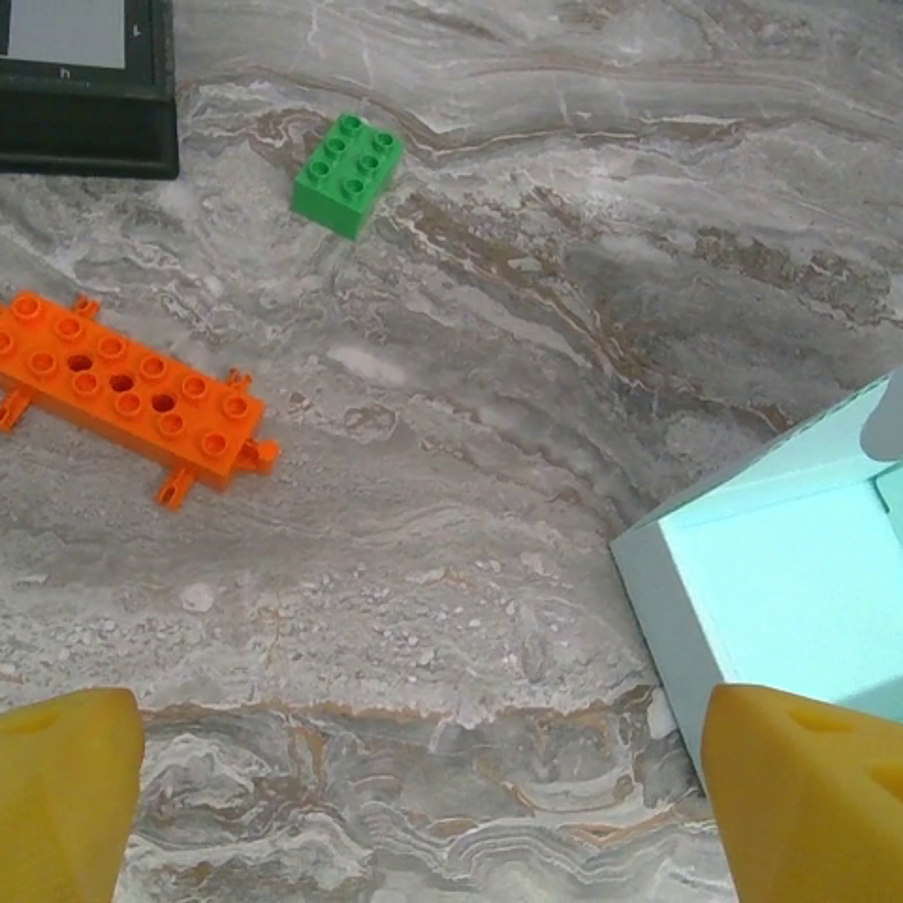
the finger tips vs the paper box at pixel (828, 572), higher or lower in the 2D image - lower
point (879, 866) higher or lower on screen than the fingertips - lower
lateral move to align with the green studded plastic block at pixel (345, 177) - left by 3 cm
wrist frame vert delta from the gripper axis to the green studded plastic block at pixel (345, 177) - up by 4 cm
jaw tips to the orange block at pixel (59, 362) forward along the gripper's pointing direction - 17 cm
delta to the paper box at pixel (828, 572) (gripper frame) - right by 18 cm, down by 11 cm and forward by 20 cm
